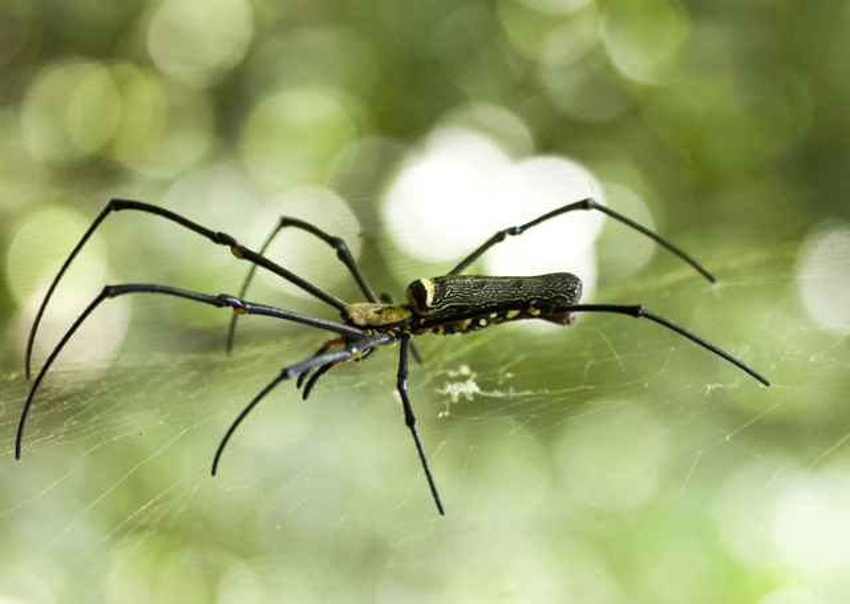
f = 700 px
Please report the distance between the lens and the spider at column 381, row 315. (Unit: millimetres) 131 mm
